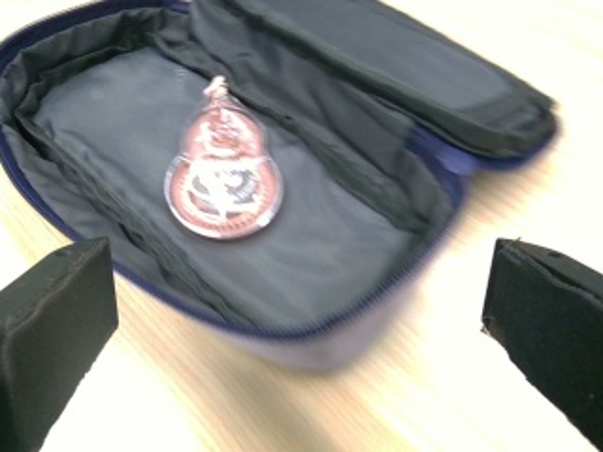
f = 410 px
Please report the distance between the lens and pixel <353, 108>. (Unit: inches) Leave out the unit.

7.8

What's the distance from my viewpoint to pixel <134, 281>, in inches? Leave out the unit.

5.4

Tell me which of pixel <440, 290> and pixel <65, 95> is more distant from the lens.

pixel <65, 95>

